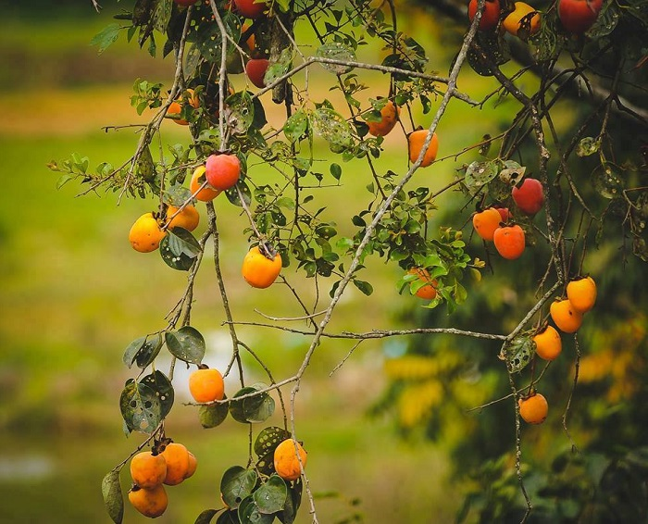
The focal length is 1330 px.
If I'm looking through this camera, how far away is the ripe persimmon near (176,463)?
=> About 1.67 meters.
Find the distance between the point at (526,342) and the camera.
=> About 1.71 meters.
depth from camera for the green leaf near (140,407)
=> About 1.61 meters.
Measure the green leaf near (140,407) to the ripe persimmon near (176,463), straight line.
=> About 0.10 meters.
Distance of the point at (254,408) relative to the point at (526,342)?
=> About 0.36 meters.
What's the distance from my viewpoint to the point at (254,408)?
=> About 1.63 meters.
